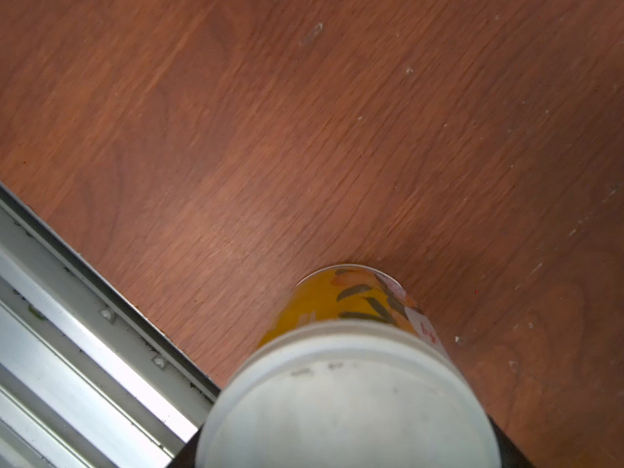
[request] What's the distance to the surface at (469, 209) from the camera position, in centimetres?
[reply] 13.0 cm
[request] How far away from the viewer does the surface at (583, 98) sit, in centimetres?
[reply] 12.1 cm
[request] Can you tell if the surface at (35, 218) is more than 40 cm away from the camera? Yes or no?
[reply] no
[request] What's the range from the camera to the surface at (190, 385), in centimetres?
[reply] 15.9 cm
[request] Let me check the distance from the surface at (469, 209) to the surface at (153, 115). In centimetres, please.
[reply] 13.2 cm
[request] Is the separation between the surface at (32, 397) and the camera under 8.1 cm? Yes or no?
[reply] no
